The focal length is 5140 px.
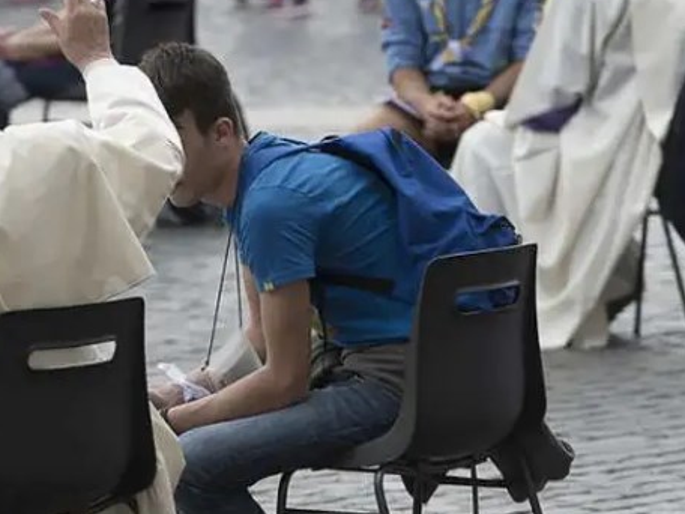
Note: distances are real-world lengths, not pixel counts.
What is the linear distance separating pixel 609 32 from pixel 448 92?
133cm

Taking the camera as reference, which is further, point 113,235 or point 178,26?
point 178,26

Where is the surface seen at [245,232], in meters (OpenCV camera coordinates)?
(-0.18, -0.05, 9.38)

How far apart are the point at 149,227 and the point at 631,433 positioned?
4641 millimetres

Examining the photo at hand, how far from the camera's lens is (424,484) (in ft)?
32.4

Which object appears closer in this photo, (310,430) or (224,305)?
(310,430)

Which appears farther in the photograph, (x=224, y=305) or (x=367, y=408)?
(x=224, y=305)

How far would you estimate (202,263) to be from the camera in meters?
18.2

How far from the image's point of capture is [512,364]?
9.50m

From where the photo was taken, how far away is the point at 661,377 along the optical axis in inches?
582

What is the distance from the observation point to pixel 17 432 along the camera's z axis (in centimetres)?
853

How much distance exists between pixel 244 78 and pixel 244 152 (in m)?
15.8

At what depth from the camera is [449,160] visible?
1618cm

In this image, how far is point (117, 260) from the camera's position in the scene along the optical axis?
876 cm

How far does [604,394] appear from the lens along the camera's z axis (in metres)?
14.4

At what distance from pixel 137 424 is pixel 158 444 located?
0.38 meters

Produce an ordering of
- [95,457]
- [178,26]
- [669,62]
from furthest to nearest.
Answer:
1. [178,26]
2. [669,62]
3. [95,457]

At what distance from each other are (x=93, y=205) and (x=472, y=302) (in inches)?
41.2

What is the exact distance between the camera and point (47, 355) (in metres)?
8.85

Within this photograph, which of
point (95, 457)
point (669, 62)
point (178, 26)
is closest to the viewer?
point (95, 457)

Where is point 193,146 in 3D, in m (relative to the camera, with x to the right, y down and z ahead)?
(-0.28, -0.21, 9.54)

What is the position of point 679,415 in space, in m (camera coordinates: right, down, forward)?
(0.92, 0.43, 13.97)

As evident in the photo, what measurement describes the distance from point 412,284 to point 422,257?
3.4 inches
